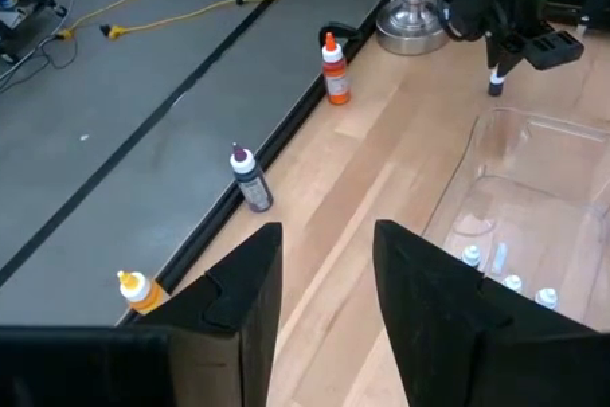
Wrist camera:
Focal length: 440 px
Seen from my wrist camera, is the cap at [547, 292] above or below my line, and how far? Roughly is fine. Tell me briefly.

21cm down in the wrist view.

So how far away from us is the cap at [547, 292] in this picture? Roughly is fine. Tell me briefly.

Roughly 44cm.

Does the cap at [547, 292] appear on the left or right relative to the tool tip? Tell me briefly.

Right, as far as I can tell.

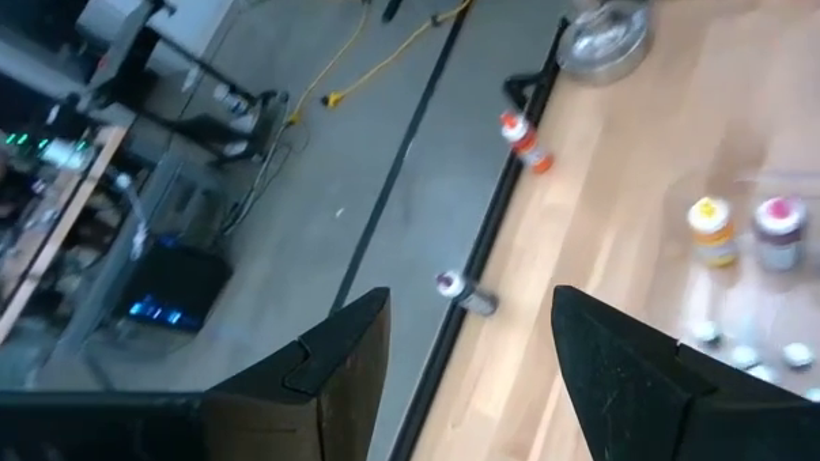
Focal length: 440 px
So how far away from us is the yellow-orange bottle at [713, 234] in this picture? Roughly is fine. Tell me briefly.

Roughly 39cm.

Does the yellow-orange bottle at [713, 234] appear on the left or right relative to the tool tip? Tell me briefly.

Right, as far as I can tell.

